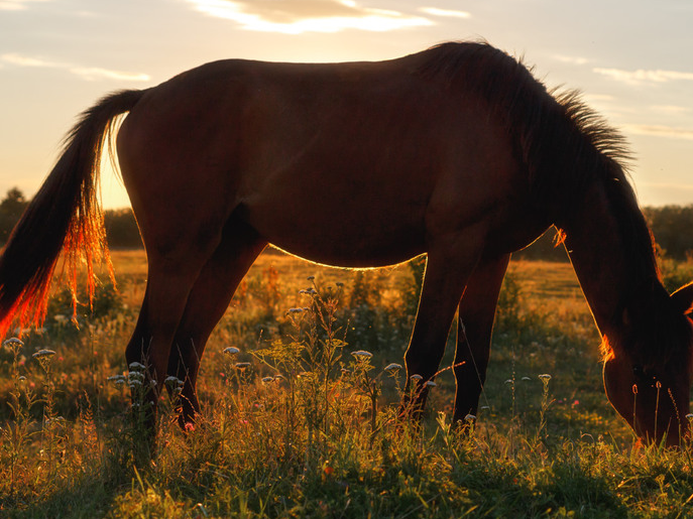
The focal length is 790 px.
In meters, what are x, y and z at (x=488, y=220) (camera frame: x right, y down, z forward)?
(0.89, -0.25, 4.88)

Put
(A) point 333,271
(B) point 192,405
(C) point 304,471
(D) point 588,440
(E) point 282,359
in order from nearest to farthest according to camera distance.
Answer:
(C) point 304,471 < (E) point 282,359 < (B) point 192,405 < (D) point 588,440 < (A) point 333,271

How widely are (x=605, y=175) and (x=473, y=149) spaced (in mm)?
946

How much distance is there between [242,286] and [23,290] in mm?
9594

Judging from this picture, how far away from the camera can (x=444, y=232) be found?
4856 millimetres

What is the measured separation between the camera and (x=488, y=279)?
5419 mm

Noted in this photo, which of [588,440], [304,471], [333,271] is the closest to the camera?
[304,471]

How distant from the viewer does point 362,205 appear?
199 inches

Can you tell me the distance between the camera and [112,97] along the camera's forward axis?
228 inches

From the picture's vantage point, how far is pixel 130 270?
26703 mm

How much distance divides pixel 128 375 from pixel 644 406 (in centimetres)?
313

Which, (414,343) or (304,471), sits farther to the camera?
(414,343)

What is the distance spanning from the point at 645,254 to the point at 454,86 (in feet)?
5.44

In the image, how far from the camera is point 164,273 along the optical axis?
210 inches

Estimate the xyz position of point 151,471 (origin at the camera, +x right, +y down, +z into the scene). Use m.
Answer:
(-1.00, 1.09, 4.18)

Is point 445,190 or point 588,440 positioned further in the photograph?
point 588,440

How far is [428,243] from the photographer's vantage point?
4.99 metres

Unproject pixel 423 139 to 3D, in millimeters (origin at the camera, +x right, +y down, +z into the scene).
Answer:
(487, -762, 4967)

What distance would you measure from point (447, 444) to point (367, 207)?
1.67 meters

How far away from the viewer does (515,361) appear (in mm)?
10809

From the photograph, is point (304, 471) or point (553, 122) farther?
point (553, 122)

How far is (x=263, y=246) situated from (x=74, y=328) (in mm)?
7328

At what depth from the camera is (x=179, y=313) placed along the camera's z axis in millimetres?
5346
